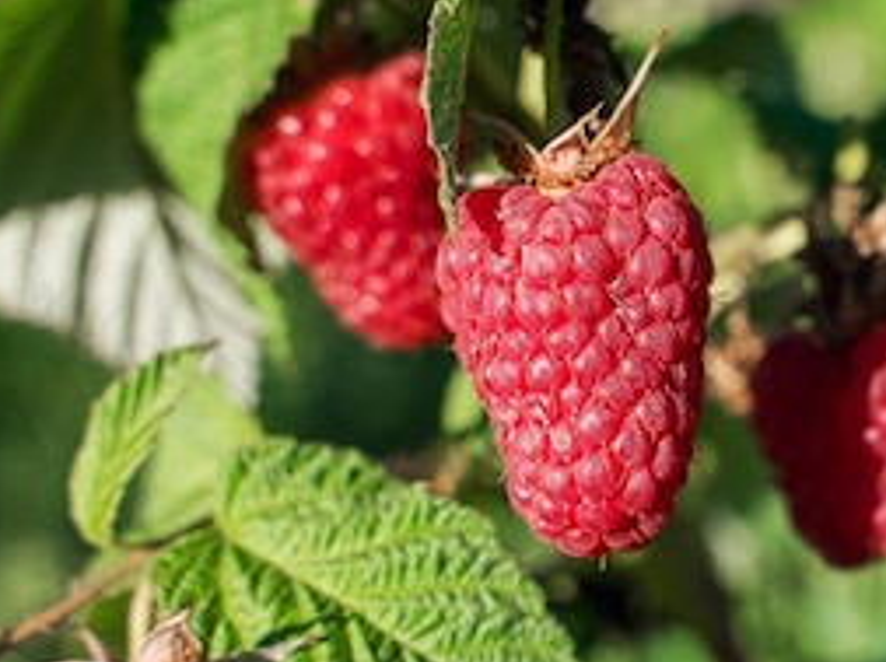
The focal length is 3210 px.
the sunlit green leaf seen at (404, 646) distance from viewpoint (cm): 24.4
camera depth of the ripe red raspberry seen at (586, 345) (cm): 23.0
point (68, 71) z distance from camera (cm): 29.4
